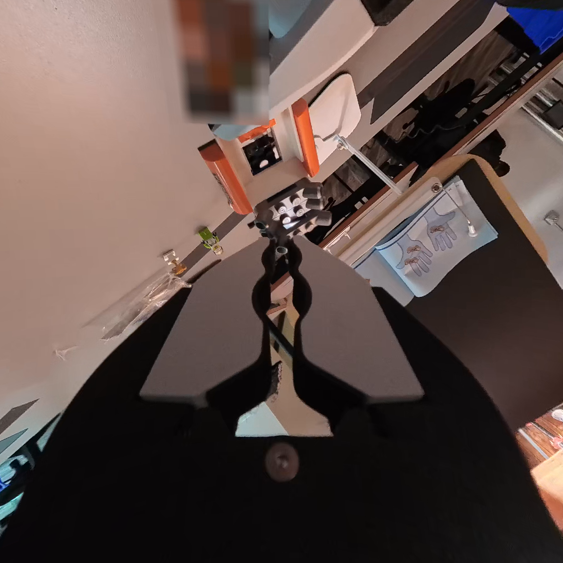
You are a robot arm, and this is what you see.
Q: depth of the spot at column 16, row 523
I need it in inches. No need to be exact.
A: 2 in from the camera.
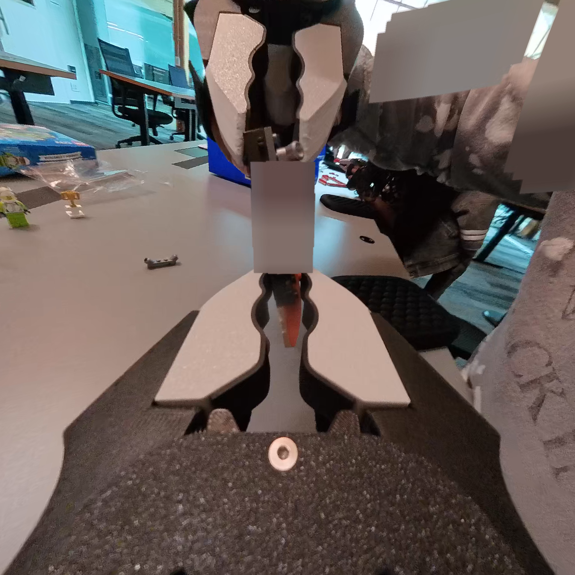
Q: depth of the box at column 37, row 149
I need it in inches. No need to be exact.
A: 15 in from the camera.
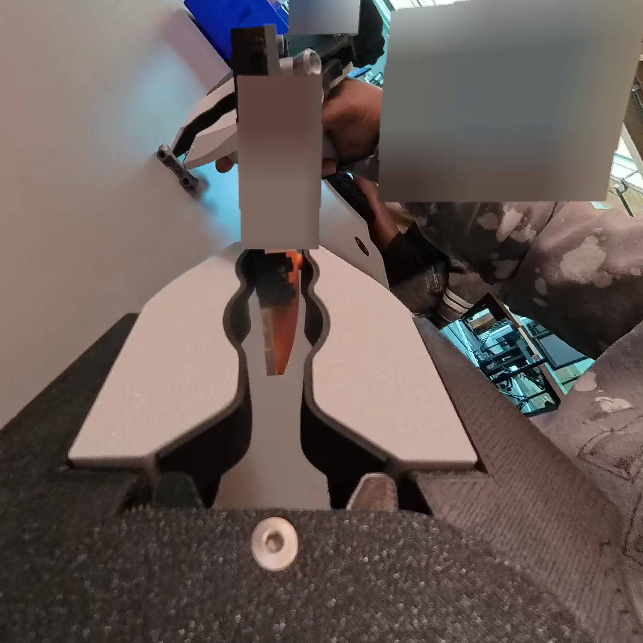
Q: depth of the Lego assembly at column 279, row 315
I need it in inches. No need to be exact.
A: 5 in from the camera.
